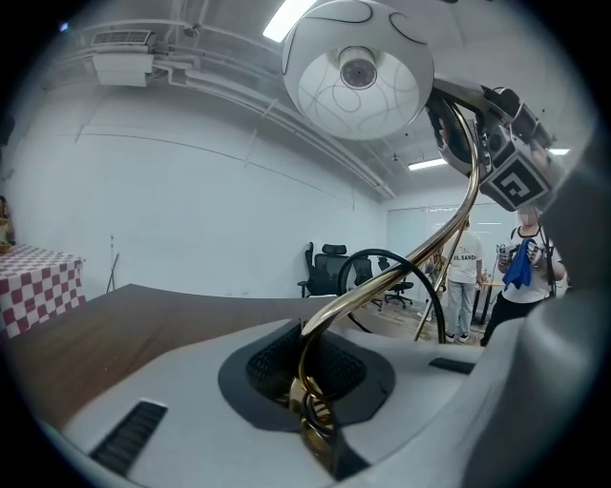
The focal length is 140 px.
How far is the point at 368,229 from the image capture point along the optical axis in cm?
338.5

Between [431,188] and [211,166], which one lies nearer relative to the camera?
[211,166]

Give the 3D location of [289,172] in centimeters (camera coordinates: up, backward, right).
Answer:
(108.6, -203.6, -22.3)

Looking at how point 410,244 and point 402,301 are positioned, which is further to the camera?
point 410,244

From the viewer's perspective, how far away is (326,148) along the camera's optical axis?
6.363 feet

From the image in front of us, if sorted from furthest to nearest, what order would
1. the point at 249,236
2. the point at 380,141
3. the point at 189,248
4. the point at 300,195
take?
the point at 380,141 → the point at 300,195 → the point at 249,236 → the point at 189,248

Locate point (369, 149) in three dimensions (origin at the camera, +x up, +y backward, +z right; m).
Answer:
(1.920, -2.464, 1.321)

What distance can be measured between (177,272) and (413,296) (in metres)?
4.289

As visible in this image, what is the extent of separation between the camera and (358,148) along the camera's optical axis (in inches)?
109.52

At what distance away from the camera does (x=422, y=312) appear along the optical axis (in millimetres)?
2150

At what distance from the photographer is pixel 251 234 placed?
174.2cm

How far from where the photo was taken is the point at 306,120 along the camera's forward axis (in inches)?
58.45

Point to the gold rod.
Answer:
(410, 258)

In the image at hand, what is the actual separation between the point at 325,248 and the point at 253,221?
3.262 ft

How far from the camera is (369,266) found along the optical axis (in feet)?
9.214

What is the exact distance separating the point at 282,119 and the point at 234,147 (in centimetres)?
69.5

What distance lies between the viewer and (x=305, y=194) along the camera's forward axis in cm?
221.7

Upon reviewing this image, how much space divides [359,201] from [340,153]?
1.358 meters
